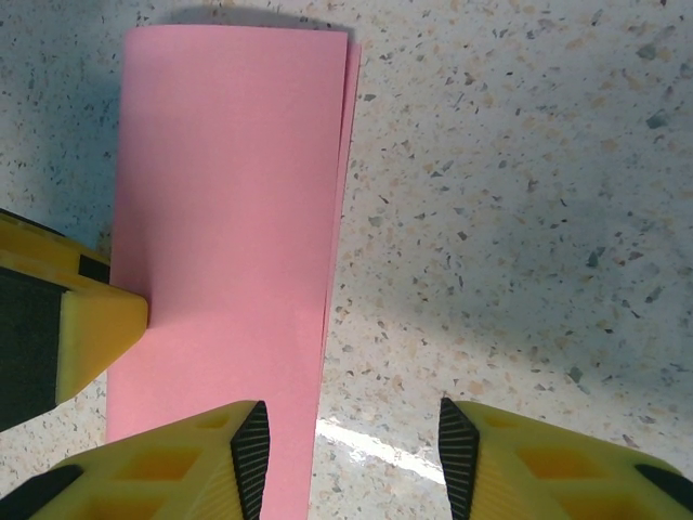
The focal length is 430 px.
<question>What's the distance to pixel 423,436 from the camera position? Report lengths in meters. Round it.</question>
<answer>approx. 0.13 meters</answer>
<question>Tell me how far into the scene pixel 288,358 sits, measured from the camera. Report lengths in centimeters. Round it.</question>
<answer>approx. 15 centimeters</answer>
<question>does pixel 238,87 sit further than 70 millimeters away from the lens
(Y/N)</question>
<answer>Y</answer>
